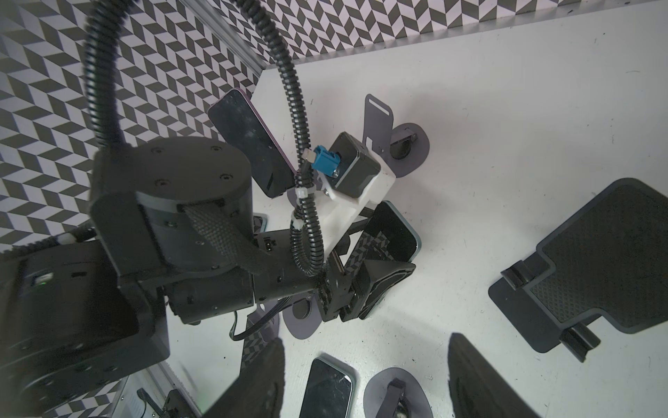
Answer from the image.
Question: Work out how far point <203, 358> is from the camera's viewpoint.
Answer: 0.450 m.

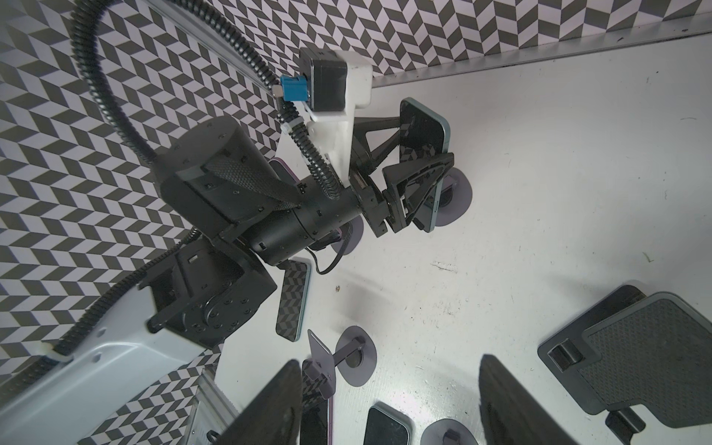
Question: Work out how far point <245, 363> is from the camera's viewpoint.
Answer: 0.556 m.

